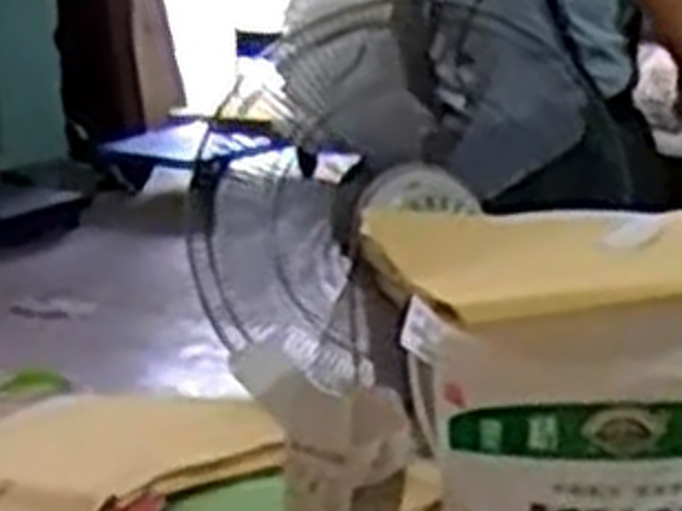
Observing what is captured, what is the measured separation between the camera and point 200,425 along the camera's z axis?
61.25 inches

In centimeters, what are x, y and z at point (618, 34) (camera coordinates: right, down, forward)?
(34.4, -27.8, 224.6)

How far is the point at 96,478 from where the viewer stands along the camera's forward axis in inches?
57.95

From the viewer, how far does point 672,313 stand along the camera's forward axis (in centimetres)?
111.1

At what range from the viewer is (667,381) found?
111.0 centimetres

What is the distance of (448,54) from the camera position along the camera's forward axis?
2252mm

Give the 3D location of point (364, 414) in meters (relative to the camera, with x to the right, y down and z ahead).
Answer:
(0.016, 0.116, 1.256)

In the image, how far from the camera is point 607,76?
2.272m

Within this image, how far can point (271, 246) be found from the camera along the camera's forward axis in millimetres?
1705

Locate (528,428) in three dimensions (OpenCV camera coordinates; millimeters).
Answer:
(119, 112, 1135)

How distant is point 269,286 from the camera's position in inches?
67.25

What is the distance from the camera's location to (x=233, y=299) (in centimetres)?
170.2
